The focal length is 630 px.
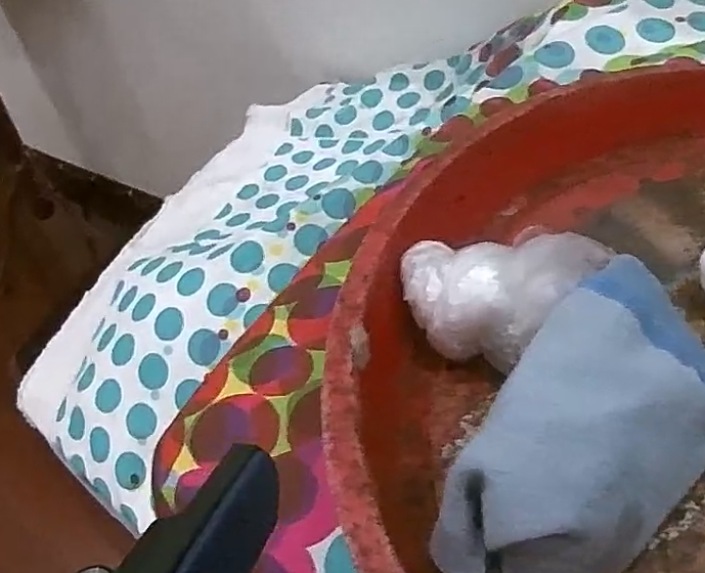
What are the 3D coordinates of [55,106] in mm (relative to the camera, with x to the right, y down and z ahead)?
(-794, -445, 1468)

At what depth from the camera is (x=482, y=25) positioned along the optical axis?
56.5 centimetres

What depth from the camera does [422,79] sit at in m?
0.61

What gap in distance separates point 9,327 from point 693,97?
1548 mm

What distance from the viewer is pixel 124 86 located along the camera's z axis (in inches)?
44.89

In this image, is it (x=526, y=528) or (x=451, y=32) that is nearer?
(x=526, y=528)

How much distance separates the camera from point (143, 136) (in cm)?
121.7

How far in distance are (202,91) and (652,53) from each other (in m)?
0.79

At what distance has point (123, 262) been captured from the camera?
545mm

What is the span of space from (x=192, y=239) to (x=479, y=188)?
0.35 meters

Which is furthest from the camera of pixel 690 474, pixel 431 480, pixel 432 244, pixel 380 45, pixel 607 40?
pixel 380 45

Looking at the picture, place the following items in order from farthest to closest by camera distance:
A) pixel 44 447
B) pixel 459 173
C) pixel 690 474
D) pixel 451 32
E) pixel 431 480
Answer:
pixel 44 447
pixel 451 32
pixel 459 173
pixel 431 480
pixel 690 474

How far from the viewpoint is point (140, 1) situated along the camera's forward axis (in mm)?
919

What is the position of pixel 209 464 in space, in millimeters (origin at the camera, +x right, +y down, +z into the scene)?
(-51, 60, 208)

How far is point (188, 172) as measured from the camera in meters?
1.19

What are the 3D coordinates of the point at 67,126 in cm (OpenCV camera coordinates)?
(-76.8, -40.1, 150.1)

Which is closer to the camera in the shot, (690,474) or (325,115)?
(690,474)

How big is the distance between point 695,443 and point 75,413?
1.354 feet

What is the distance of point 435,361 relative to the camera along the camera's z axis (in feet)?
0.70

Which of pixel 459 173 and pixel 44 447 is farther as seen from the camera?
pixel 44 447

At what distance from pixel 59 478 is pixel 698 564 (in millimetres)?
1157

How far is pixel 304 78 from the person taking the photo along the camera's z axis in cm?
78.6

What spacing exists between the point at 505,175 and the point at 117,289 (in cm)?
35.6
